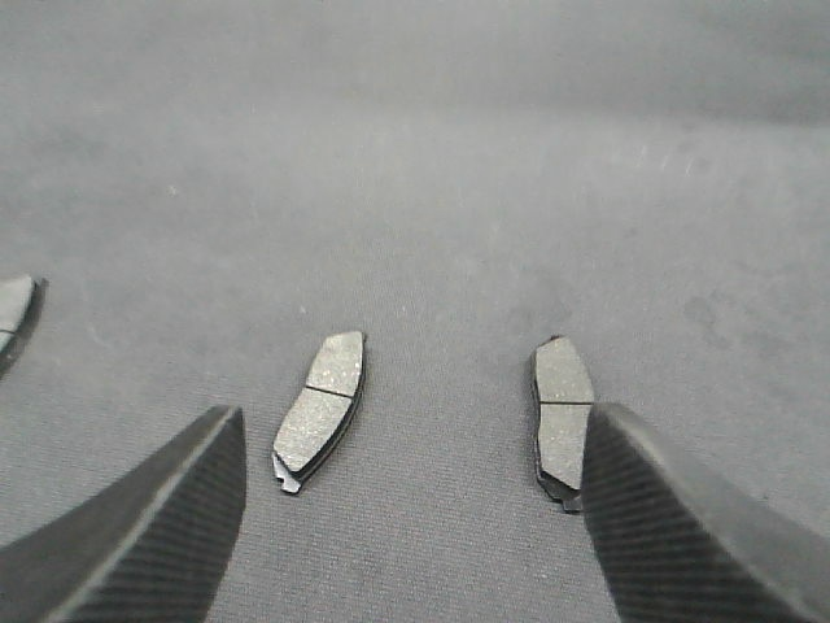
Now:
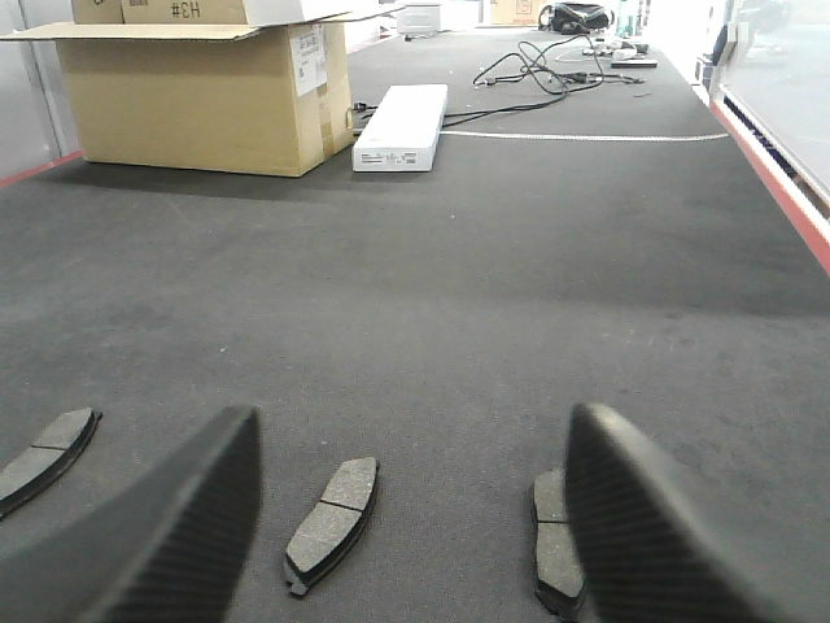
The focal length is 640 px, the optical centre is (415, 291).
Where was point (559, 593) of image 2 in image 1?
[563, 484]
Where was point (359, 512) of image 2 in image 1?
[349, 398]
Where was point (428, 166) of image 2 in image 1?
out of view
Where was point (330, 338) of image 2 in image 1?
[297, 170]
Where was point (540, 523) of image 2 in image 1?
[542, 405]
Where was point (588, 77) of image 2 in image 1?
out of view
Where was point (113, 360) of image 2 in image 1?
[47, 206]
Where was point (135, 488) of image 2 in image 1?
on the gripper
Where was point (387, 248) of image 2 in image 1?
[355, 38]
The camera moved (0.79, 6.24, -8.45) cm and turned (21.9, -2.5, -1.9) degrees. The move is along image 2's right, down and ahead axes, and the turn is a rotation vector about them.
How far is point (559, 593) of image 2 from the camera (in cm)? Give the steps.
Match in image 1: (563, 484)
Lens distortion: small
With the camera's turn undone = (563, 484) rotated by (-21.9, 2.5, 1.9) degrees = (618, 816)
Disparity in y = 816 - 593 = 223 px
Pixels from centre = 816 - 291 = 525 px
Depth = (focal length × move down - pixels from centre × move ahead) / disparity = (640 × 6.24 - 525 × (-8.45)) / 223 = (3993.6 - (-4436.25)) / 223 = 8429.85 / 223 = 37.8 cm
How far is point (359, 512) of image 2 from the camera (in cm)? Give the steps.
Match in image 1: (349, 398)
Lens distortion: small
With the camera's turn undone = (349, 398) rotated by (-21.9, 2.5, 1.9) degrees = (361, 678)
Disparity in y = 678 - 512 = 166 px
Pixels from centre = 678 - 291 = 387 px
Depth = (focal length × move down - pixels from centre × move ahead) / disparity = (640 × 6.24 - 387 × (-8.45)) / 166 = (3993.6 - (-3270.15)) / 166 = 7263.75 / 166 = 43.8 cm
